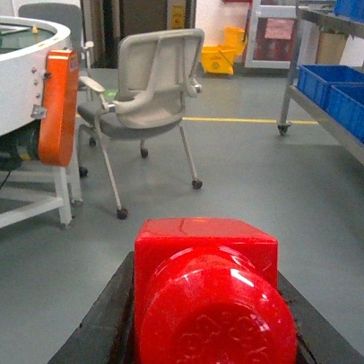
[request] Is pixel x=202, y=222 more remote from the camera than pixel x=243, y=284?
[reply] yes
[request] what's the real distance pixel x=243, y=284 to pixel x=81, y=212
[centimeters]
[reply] ~185.2 centimeters
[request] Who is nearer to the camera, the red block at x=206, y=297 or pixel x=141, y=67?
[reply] the red block at x=206, y=297
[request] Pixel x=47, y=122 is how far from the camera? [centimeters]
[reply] ~131.7 centimeters
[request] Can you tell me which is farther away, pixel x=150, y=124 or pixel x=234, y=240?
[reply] pixel x=150, y=124
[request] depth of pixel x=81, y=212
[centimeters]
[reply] ~183.3 centimeters
